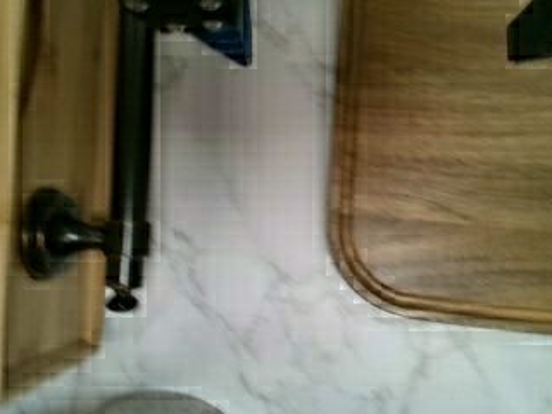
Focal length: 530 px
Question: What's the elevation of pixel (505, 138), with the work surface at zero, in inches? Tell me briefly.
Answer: Relative to the work surface, the height of pixel (505, 138) is 0.6 inches.

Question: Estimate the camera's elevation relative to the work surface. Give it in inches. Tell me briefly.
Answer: The camera is 14.7 inches above the work surface.

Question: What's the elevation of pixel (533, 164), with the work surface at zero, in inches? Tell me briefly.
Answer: Pixel (533, 164) is 0.6 inches above the work surface.

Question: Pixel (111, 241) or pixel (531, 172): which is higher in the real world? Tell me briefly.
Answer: Of pixel (111, 241) and pixel (531, 172), pixel (111, 241) is higher.

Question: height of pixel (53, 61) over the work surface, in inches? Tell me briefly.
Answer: Pixel (53, 61) is 3.5 inches above the work surface.

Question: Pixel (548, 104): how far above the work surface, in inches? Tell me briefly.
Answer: Pixel (548, 104) is 0.6 inches above the work surface.

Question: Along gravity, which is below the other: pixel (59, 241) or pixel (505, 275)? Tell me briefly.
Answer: The one that's lower is pixel (505, 275).

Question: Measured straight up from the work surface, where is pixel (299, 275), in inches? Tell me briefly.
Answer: Pixel (299, 275) is 0.0 inches above the work surface.

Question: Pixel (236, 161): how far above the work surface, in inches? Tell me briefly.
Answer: Measured up from the work surface, pixel (236, 161) is at 0.0 inches.

